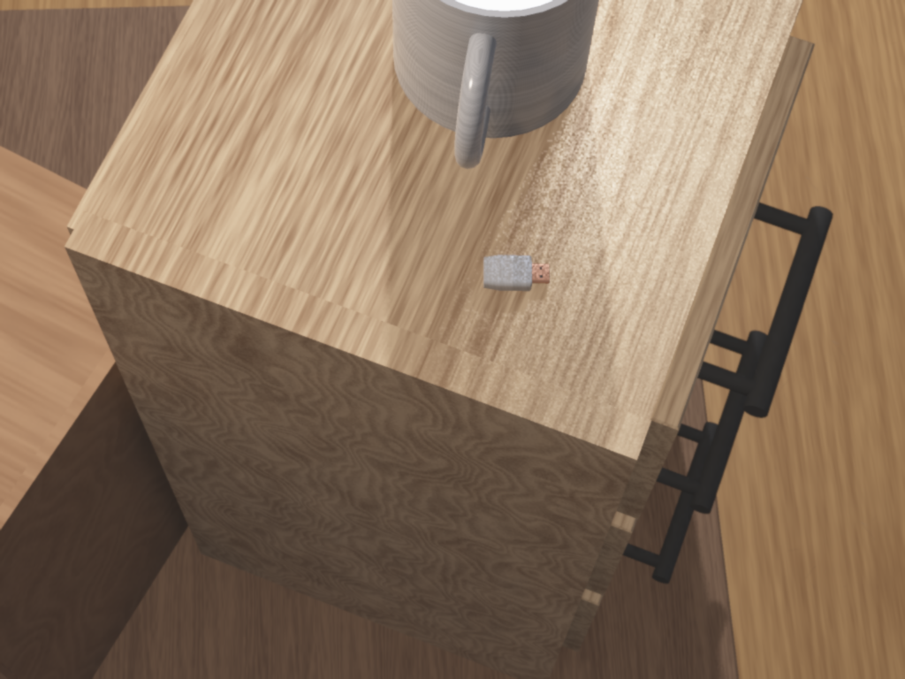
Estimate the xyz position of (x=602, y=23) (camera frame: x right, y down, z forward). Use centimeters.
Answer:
(6.3, -13.4, 65.2)

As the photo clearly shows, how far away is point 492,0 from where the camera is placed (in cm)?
65.0

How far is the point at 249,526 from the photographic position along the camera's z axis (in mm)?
883

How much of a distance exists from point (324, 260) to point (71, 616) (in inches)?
14.36

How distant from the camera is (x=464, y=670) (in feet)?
3.180

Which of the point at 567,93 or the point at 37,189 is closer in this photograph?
the point at 567,93

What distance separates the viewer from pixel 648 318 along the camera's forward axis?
0.596 meters

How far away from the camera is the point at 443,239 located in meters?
0.608

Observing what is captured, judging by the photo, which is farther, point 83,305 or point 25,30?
point 25,30

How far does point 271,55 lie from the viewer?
25.24 inches

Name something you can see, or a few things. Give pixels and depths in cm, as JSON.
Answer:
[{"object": "plug", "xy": [513, 272], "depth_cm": 59.5}]

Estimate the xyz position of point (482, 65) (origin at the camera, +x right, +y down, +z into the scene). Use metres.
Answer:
(0.011, -0.098, 0.555)

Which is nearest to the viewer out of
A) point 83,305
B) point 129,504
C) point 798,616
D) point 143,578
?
point 83,305

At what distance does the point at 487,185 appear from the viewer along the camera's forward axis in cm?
61.9

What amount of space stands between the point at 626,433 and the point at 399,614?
395 millimetres

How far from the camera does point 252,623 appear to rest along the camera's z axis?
0.978 metres

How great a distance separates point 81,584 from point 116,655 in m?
0.123

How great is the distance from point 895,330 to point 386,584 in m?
1.065
